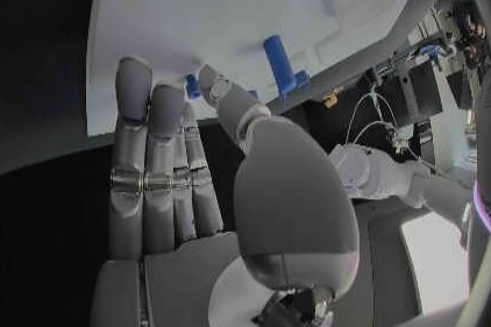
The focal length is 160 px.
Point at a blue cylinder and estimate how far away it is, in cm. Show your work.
Position in the image: (274, 45)
Edge pixels: (271, 37), (289, 91)
Size in the image = sqrt((289 - 271)^2 + (91 - 37)^2) = 57 px
Physical size: about 4.4 cm
Distance = focal length * physical size / size in the image = 160 * 4.4 / 57 = 12.4 cm
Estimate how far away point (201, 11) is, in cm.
8.3
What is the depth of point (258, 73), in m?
0.206
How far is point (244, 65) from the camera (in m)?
0.170
